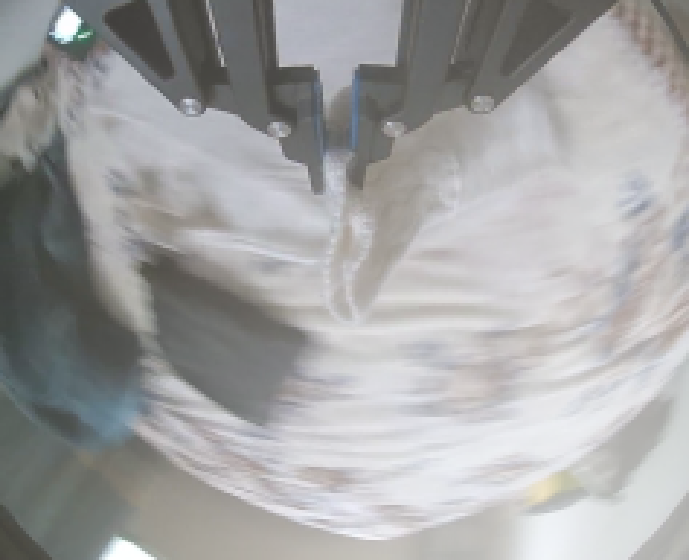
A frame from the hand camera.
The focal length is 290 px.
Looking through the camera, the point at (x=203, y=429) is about 616 mm away.
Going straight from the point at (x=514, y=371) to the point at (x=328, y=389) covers 260 mm.
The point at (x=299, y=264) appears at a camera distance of 309 mm.
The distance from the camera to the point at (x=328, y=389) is 402 mm.
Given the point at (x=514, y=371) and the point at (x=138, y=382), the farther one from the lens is the point at (x=138, y=382).
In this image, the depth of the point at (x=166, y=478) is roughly 948 mm.
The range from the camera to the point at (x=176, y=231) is 331 mm.
